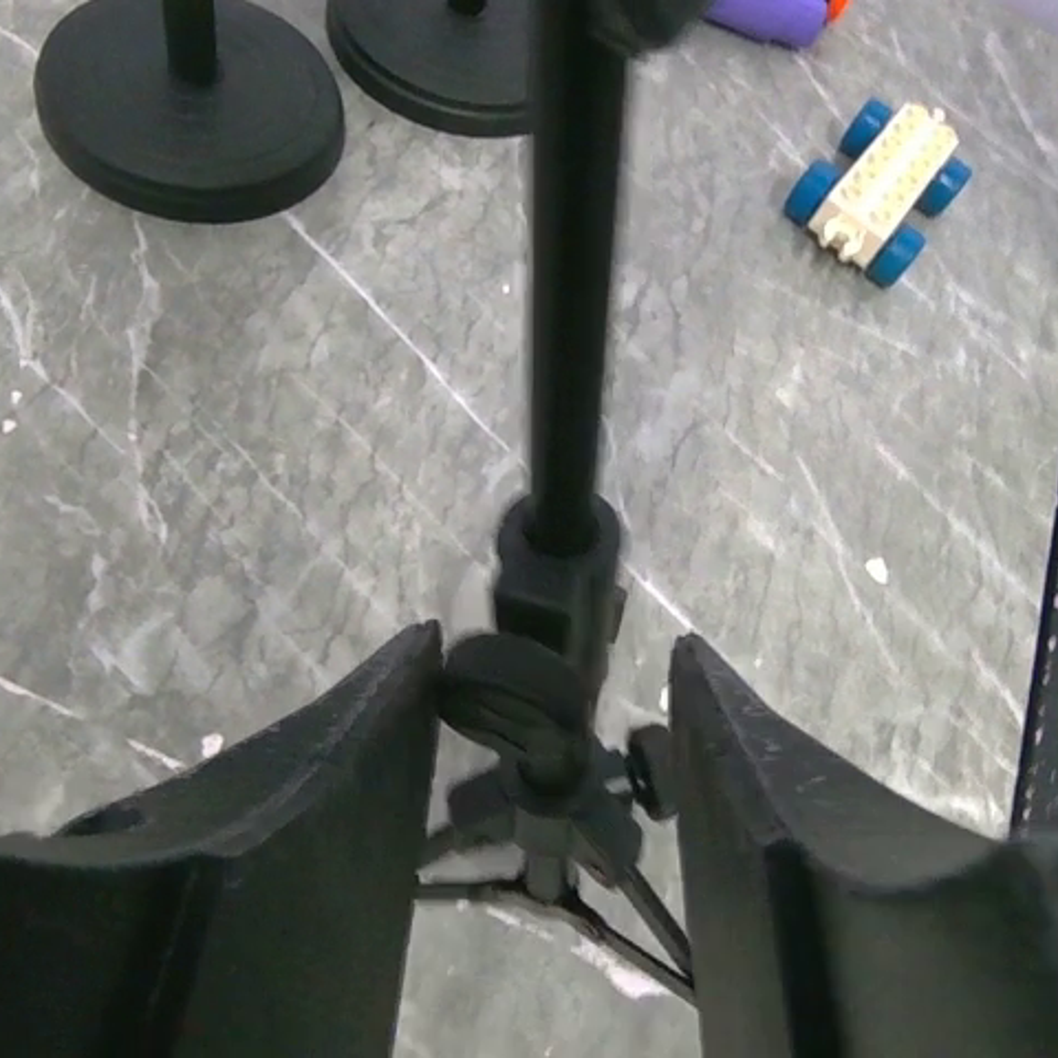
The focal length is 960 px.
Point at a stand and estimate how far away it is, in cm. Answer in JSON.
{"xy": [186, 89], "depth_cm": 35.0}
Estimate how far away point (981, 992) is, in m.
0.035
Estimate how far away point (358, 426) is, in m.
0.331
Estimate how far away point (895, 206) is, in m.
0.421
